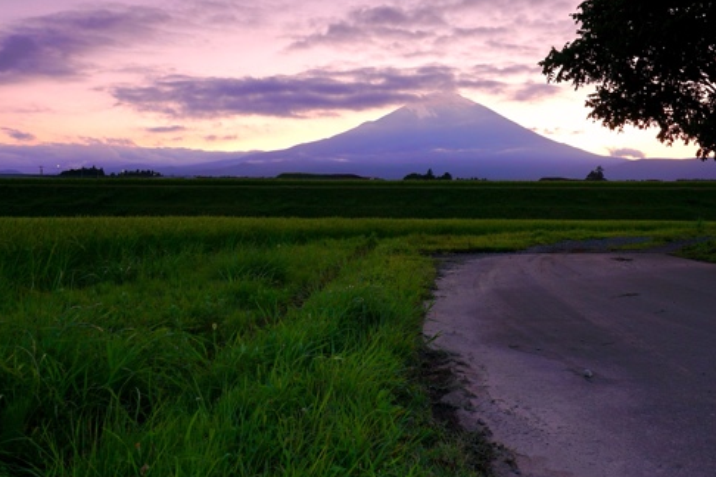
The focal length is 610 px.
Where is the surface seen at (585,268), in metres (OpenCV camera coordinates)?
(4.61, 0.59, 12.00)

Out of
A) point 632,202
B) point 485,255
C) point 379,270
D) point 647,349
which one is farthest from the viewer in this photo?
point 632,202

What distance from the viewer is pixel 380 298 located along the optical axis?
23.4 feet

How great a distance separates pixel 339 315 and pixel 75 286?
202 inches

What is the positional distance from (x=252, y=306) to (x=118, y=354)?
10.3 ft

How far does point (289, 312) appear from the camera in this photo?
6720 millimetres

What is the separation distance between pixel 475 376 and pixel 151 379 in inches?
96.4

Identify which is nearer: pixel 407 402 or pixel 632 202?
pixel 407 402

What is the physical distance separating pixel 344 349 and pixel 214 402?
1290 millimetres

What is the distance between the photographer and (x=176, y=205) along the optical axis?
164 ft

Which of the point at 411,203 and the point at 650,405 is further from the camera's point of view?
the point at 411,203

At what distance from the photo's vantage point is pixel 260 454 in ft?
10.7

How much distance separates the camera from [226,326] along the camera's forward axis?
6.18m

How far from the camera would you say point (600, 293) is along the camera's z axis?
8.97 metres

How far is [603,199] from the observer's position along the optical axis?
47608 millimetres

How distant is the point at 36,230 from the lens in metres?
13.5

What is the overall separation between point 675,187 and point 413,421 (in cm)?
6033

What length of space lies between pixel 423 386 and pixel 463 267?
8425mm

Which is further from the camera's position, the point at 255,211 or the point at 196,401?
the point at 255,211

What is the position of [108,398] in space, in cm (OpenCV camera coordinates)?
(-145, 91, 409)

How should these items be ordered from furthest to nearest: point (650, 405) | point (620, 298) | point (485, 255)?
1. point (485, 255)
2. point (620, 298)
3. point (650, 405)

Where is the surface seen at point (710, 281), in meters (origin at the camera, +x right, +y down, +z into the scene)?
(5.77, 0.72, 9.51)

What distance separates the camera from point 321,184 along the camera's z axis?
62314 mm
